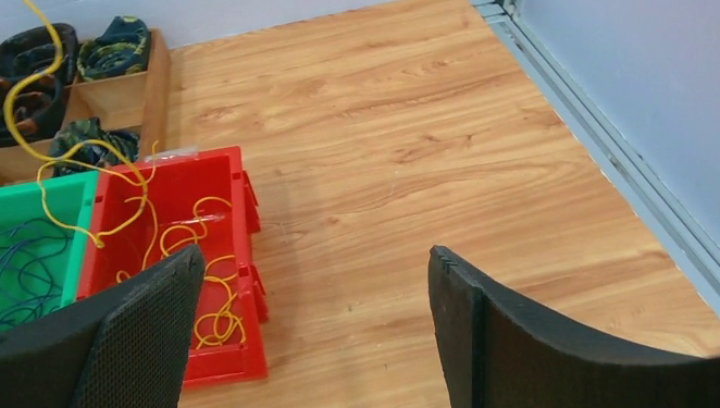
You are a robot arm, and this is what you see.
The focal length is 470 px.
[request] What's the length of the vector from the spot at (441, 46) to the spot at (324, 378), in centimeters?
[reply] Straight line: 42.0 centimeters.
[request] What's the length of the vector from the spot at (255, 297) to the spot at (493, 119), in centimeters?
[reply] Straight line: 31.9 centimeters.
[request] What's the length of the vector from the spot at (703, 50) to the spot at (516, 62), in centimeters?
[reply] Straight line: 18.3 centimeters.
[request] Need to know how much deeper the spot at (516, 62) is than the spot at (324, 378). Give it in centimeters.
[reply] 20.6 centimeters, approximately.
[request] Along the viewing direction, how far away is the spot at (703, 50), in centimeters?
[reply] It's roughly 42.2 centimeters from the lens.
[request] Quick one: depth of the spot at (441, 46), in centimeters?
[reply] Around 58.3 centimeters.
